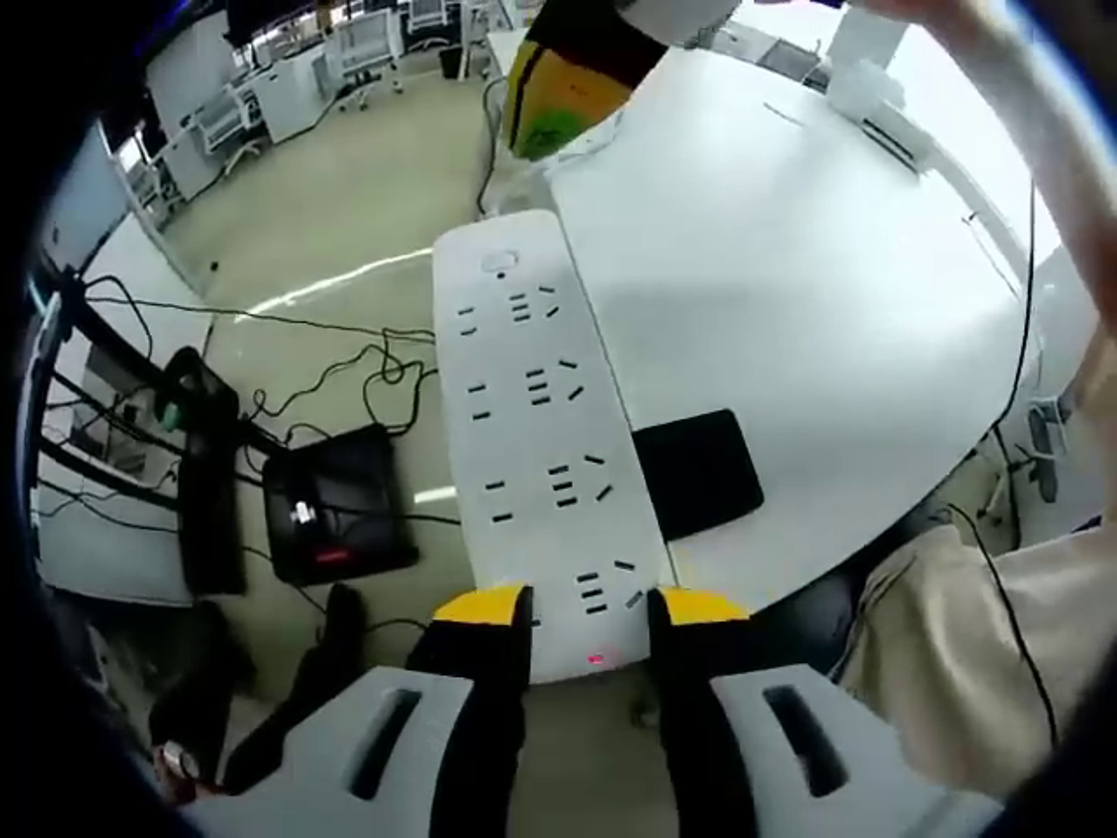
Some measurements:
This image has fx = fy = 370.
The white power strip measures 7.4 cm across.
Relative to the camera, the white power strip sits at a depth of 14.3 cm.
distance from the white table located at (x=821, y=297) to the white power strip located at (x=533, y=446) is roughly 22.6 cm
